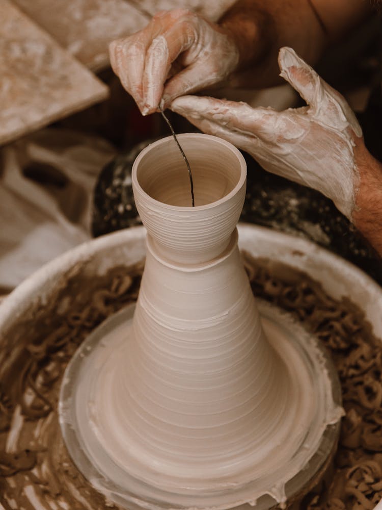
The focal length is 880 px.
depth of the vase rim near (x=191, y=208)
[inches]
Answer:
26.5
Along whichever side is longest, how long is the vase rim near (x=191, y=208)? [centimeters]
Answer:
9.2
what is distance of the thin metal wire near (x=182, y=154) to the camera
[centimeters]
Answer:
74.4
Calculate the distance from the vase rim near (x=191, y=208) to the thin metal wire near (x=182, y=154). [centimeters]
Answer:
8.7
